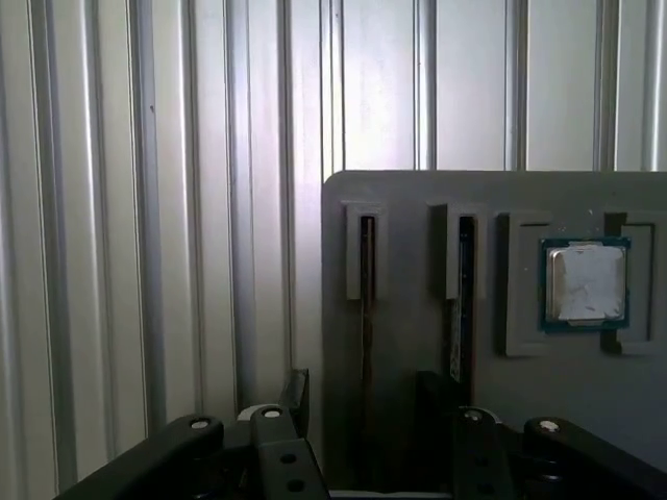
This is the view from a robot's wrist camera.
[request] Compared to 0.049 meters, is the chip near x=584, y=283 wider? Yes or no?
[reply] no
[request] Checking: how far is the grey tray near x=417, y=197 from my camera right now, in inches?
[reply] 6.5 inches
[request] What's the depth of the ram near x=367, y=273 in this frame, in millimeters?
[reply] 152 millimeters
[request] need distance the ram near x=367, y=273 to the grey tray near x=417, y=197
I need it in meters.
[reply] 0.039 meters
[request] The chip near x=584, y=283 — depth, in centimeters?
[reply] 16.0 centimeters
